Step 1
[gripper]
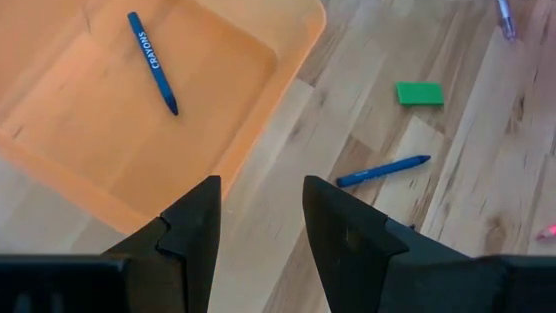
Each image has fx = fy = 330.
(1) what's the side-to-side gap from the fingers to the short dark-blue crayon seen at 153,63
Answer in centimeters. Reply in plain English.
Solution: Maybe 7.5 cm to the left.
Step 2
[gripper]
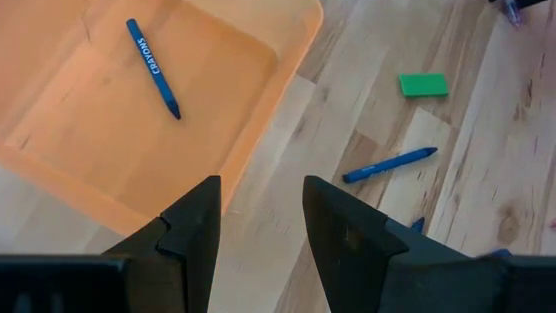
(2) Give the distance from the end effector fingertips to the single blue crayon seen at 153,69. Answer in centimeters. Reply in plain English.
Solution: The gap is 17.2 cm.
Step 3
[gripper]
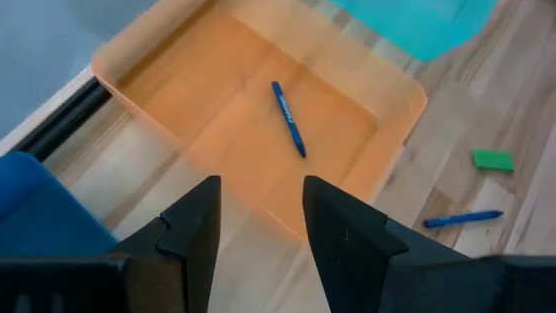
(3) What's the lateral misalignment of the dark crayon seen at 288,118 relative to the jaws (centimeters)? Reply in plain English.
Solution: From here, 4.1 cm to the right.
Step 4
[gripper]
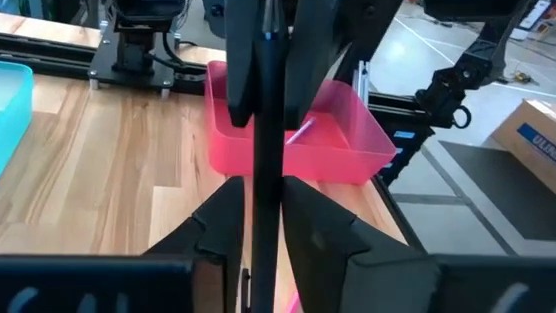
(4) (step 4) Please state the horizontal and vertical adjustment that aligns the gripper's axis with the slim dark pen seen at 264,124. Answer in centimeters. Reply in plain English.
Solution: Adjust 0.2 cm to the left and 2.5 cm up.
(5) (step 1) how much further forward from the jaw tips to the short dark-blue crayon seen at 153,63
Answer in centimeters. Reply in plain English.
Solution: Approximately 15.3 cm.
